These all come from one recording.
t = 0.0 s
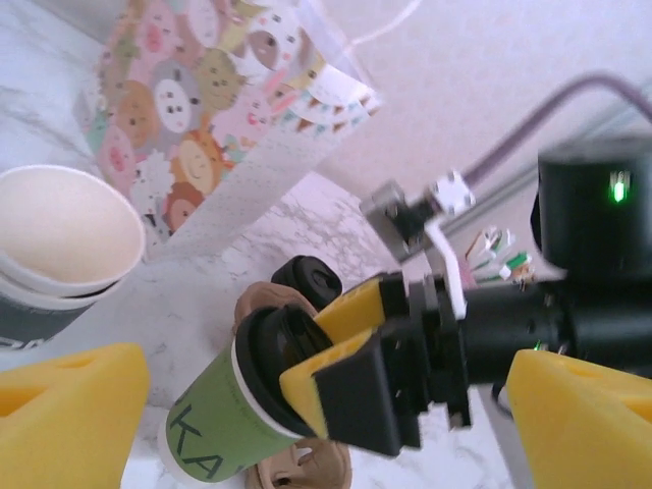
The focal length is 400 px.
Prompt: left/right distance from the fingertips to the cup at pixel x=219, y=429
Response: Close to 2.6 inches to the left.

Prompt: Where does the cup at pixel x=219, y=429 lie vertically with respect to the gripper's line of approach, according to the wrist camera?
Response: About 5.6 inches down.

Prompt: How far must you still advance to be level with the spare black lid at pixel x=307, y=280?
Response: 13.4 inches or so.

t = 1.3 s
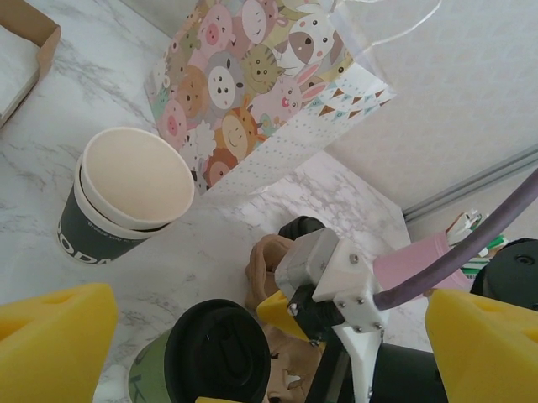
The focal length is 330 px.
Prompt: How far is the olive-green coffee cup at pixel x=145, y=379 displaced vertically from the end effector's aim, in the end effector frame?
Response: Moving 6.7 inches down aligns it.

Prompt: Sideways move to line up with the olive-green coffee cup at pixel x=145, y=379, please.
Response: 3.8 inches to the left, roughly.

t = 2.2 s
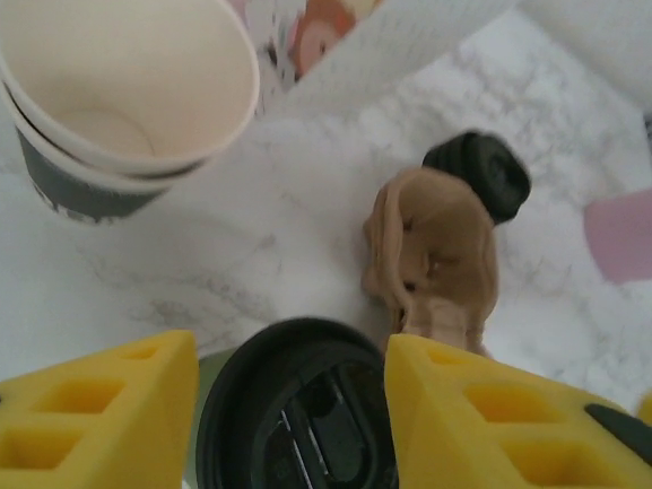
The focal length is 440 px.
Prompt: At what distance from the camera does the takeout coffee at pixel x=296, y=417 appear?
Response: I'd say 5.7 inches.

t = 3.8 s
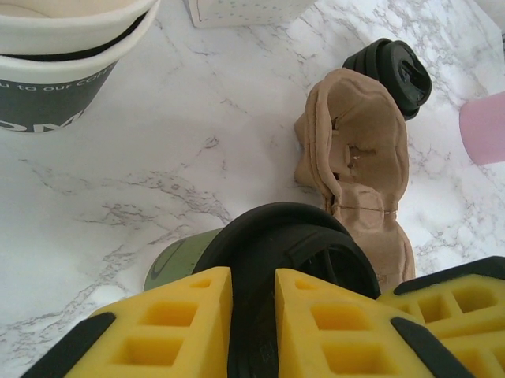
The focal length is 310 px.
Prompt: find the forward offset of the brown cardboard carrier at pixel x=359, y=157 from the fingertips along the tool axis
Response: 7.7 inches.

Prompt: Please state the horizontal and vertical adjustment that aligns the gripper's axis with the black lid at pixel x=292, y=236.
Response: Slide 0.5 inches to the right and 0.2 inches up.

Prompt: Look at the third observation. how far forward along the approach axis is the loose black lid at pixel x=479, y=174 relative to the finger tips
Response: The loose black lid at pixel x=479, y=174 is 10.4 inches ahead.

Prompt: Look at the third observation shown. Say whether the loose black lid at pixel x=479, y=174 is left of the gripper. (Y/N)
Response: N

